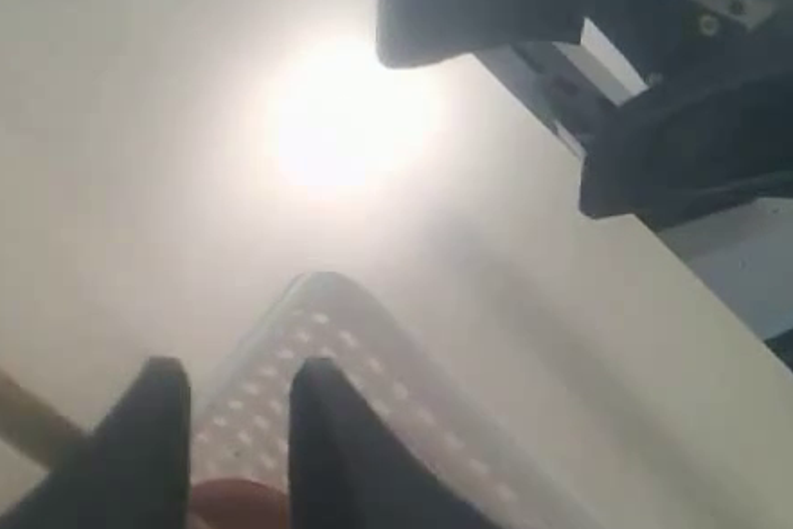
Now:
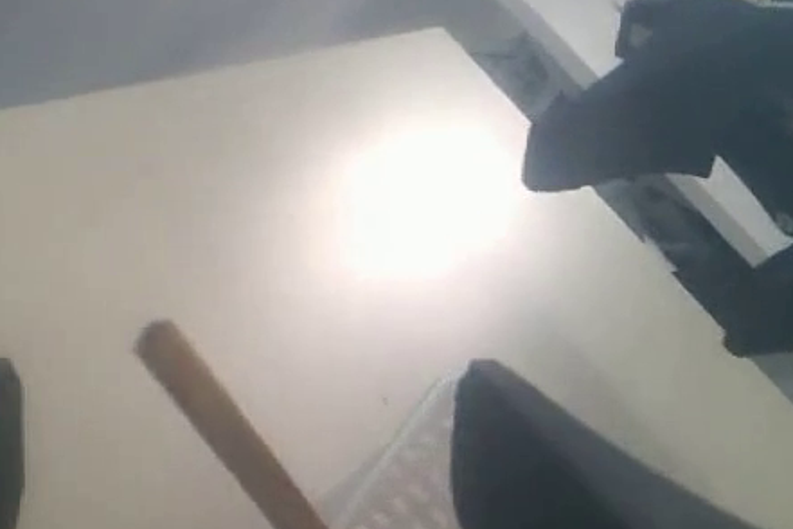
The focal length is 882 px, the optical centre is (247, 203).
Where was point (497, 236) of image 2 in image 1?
[396, 132]
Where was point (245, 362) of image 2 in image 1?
[122, 275]
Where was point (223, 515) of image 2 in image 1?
hidden
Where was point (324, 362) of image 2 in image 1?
[211, 269]
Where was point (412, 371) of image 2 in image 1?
[306, 272]
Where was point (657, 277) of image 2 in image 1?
[558, 164]
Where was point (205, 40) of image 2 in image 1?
out of view
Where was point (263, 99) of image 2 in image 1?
[140, 0]
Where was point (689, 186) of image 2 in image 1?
[592, 73]
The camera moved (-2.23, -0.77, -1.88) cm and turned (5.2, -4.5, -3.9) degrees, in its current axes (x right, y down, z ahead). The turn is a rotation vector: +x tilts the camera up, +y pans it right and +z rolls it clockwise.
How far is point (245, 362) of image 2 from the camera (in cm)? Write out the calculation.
Match in image 1: (122, 275)
Lens distortion: small
Corrected for the turn = (122, 275) rotated by (-5.2, 4.5, 3.9) degrees = (184, 349)
Shift in x = 184 − 245 = -61 px
Pixels from centre = 184 − 247 = -63 px
Depth = (focal length × move right − pixels from centre × move ahead) ÷ shift = (882 × (-2.23) − (-63) × (-1.88)) ÷ (-61) = (-1966.86 − 118.44) ÷ (-61) = -2085.3 ÷ (-61) = 34.2 cm
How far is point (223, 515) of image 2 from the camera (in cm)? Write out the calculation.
Match in image 1: hidden, so can't triangulate
Depth ≈ 28.8 cm
